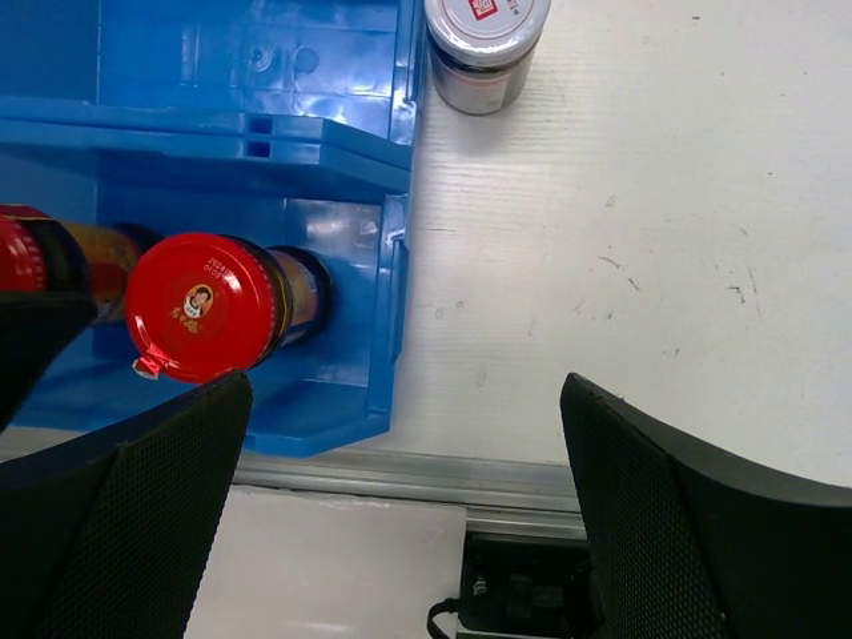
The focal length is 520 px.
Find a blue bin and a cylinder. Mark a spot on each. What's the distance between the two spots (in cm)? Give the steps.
Blue bin: at (256, 120), depth ≈ 24.0 cm
Cylinder: at (483, 40), depth ≈ 24.7 cm
Offset in the image plane ≈ 11.4 cm
Depth offset = 24.7 - 24.0 = 0.7 cm
Distance = sqrt(offset in the image plane^2 + depth offset^2) = sqrt(11.4^2 + 0.7^2) = 11.4 cm
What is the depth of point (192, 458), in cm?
11.4
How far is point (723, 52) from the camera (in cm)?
32.8
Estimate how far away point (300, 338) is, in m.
0.319
